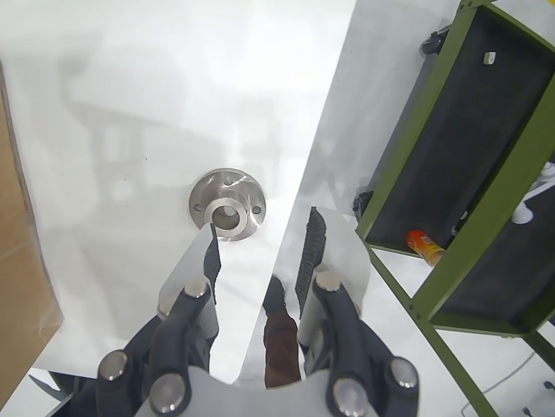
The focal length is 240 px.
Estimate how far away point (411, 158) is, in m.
0.654
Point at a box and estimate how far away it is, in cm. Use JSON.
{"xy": [8, 316], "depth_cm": 17.1}
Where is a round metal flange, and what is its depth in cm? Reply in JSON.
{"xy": [227, 198], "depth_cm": 15.3}
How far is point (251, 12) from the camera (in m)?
0.124
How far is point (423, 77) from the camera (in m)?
0.651
